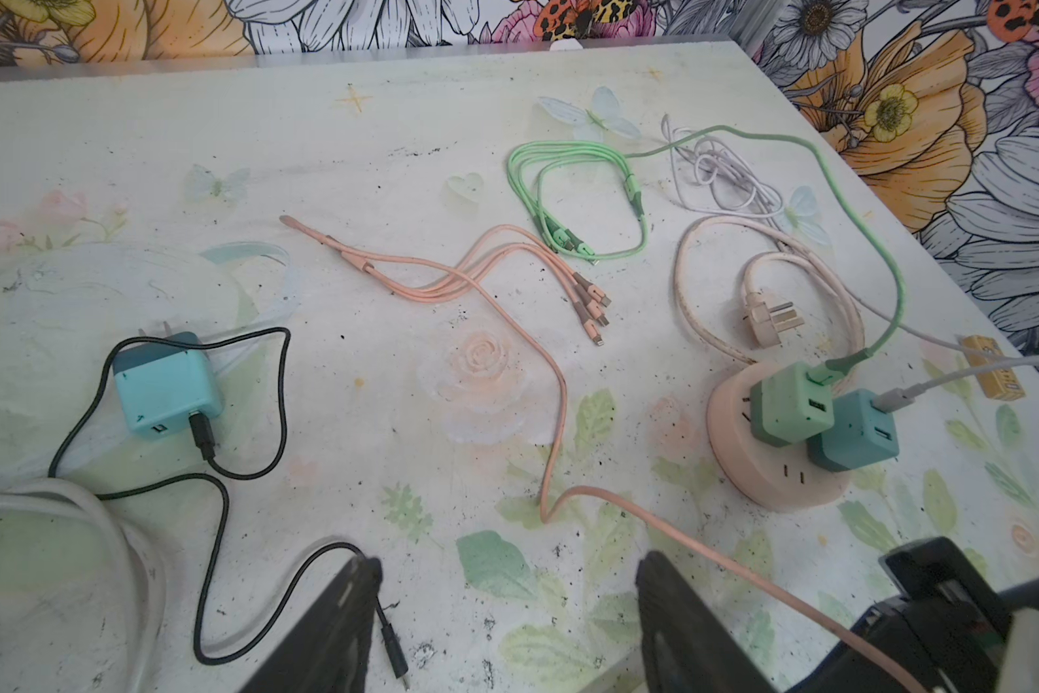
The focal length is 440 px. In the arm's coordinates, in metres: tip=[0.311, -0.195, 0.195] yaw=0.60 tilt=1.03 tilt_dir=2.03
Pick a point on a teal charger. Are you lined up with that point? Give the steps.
Teal charger: at (165, 379)
Where the gripper would land if it went straight down: (433, 605)
Gap right in the image ≈ -0.156 m
Gap up in the image ≈ 0.101 m
Image right, in the arm's axes = (cos(yaw), sin(yaw)) = (cos(0.60), sin(0.60)) = (0.825, 0.565)
Image up, in the arm's axes = (-sin(yaw), cos(yaw)) = (-0.565, 0.825)
Move = gap right × image right + gap up × image up = -0.156 × (0.825, 0.565) + 0.101 × (-0.565, 0.825) = (-0.186, -0.005) m
Goal = tip + move = (0.311, -0.195) + (-0.186, -0.005) = (0.125, -0.200) m
Length of the move = √((-0.186)² + (-0.005)²) = 0.186 m
Lined up (within 0.02 m)? 0.186 ≥ 0.02, so no
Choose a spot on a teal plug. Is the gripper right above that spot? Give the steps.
Teal plug: at (862, 441)
Where the gripper would land if it went straight down: (433, 605)
Gap right in the image ≈ 0.261 m
Gap up in the image ≈ 0.082 m
Image right, in the arm's axes = (cos(yaw), sin(yaw)) = (cos(0.60), sin(0.60)) = (0.825, 0.565)
Image up, in the arm's axes = (-sin(yaw), cos(yaw)) = (-0.565, 0.825)
Move = gap right × image right + gap up × image up = 0.261 × (0.825, 0.565) + 0.082 × (-0.565, 0.825) = (0.169, 0.215) m
Goal = tip + move = (0.311, -0.195) + (0.169, 0.215) = (0.480, 0.020) m
Length of the move = √(0.169² + 0.215²) = 0.273 m
Lined up (within 0.02 m)? 0.273 ≥ 0.02, so no
